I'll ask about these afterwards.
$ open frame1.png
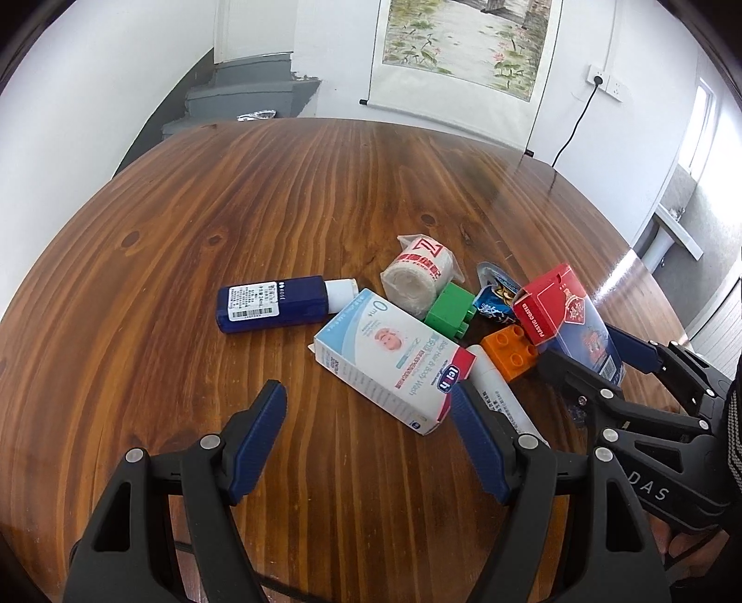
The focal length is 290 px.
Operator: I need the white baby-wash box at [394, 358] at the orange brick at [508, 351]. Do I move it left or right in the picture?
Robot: Right.
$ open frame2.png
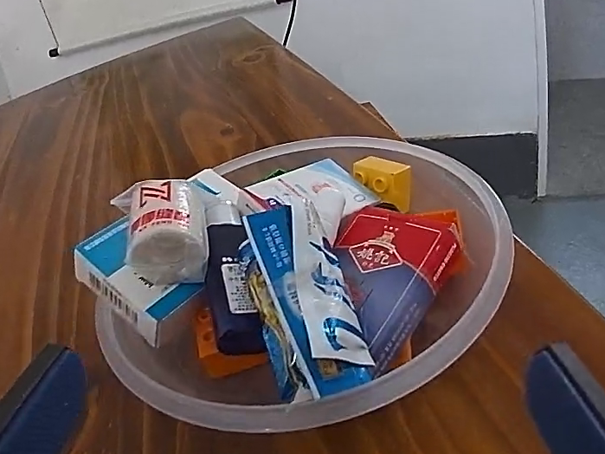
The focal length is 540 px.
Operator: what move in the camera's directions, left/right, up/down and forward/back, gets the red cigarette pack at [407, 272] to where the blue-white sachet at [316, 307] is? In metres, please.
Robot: Left: 0.043 m, down: 0.009 m, back: 0.030 m.
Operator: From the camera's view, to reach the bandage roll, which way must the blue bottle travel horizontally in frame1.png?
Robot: Right.
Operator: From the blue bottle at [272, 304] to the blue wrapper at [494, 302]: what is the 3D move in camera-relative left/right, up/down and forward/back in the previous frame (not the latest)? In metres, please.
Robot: Right: 0.138 m, up: 0.002 m, forward: 0.022 m.
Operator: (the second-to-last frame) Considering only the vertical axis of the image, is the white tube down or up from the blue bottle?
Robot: Down.
